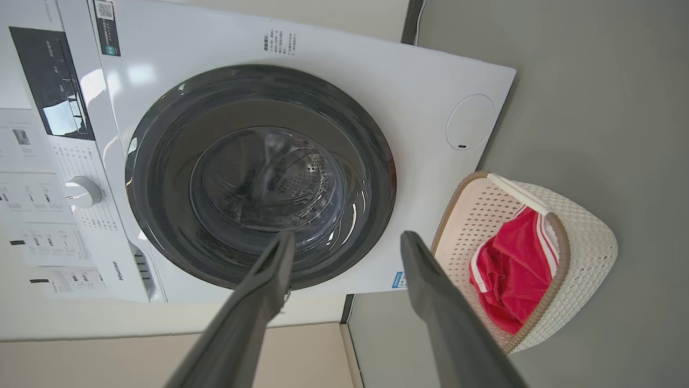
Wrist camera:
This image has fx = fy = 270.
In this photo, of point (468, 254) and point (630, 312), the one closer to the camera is point (630, 312).
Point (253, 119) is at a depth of 423 millimetres.
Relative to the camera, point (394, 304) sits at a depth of 1077 millimetres.
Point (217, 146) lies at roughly 457 millimetres from the camera.
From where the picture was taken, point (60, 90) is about 371 millimetres away.
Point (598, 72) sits 379 millimetres from the camera.
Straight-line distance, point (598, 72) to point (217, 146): 619 millimetres.
